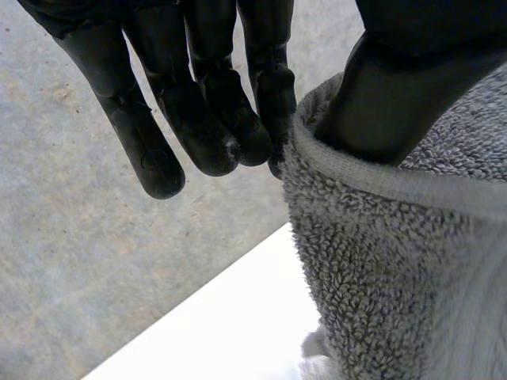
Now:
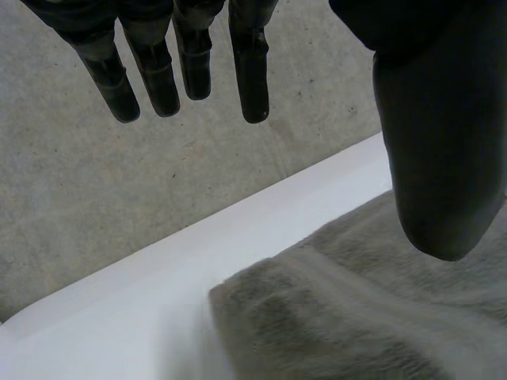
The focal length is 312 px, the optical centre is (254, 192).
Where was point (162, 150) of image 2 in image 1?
[172, 210]
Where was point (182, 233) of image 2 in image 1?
[205, 291]
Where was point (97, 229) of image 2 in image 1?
[118, 303]
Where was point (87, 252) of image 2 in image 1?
[111, 329]
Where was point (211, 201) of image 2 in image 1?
[227, 252]
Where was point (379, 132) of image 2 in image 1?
hidden
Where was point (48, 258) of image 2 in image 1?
[71, 343]
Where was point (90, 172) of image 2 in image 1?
[103, 247]
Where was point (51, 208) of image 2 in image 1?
[68, 291]
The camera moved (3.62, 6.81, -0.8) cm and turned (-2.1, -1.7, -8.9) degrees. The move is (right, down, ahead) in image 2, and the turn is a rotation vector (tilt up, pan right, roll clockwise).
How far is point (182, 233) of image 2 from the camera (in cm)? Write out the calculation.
Match in image 1: (205, 291)
Lens distortion: small
Corrected for the turn = (205, 291) rotated by (2.1, 1.7, 8.9) degrees = (201, 270)
Disparity in y = 270 - 233 = 37 px
Pixels from centre = 270 - 192 = 78 px
Depth = (focal length · move down - pixels from centre · move ahead) / disparity = (312 · 6.81 - 78 · (-0.8)) / 37 = (2124.72 - (-62.4)) / 37 = 2187.12 / 37 = 59.1 cm
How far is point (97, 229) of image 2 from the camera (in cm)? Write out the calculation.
Match in image 1: (118, 303)
Lens distortion: small
Corrected for the turn = (118, 303) rotated by (2.1, 1.7, 8.9) degrees = (116, 268)
Disparity in y = 268 - 229 = 39 px
Pixels from centre = 268 - 192 = 76 px
Depth = (focal length · move down - pixels from centre · move ahead) / disparity = (312 · 6.81 - 76 · (-0.8)) / 39 = (2124.72 - (-60.8)) / 39 = 2185.52 / 39 = 56.0 cm
